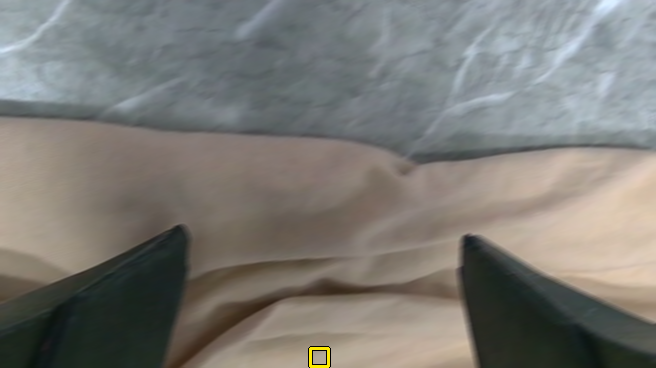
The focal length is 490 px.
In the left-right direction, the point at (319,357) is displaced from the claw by 0.4 cm left.
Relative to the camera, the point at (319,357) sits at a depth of 22.0 cm.
